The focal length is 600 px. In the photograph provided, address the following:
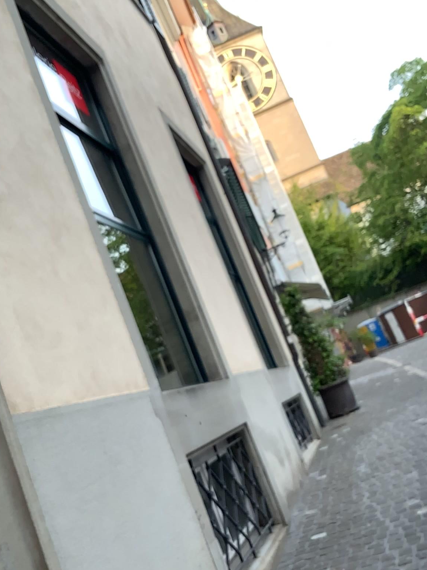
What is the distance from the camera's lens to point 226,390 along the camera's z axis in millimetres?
4603

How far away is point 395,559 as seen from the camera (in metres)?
3.29

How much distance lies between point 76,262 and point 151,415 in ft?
2.94

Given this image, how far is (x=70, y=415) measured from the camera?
8.10 ft

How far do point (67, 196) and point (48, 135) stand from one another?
0.39m

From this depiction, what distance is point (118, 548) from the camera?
2360mm

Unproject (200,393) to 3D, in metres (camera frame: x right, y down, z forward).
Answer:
(-0.09, 0.77, 4.23)

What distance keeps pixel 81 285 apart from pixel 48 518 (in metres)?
1.35

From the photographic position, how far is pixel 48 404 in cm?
236

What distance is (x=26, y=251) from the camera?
2.72 meters

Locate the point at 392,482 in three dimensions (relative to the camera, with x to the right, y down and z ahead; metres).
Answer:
(1.40, 1.54, 4.63)

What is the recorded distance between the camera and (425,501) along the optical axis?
3.96m

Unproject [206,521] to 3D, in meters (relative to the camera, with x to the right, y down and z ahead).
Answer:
(-0.04, 1.32, 3.34)

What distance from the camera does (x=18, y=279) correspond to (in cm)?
256

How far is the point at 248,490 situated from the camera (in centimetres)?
435

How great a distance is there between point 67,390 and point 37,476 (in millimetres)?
505
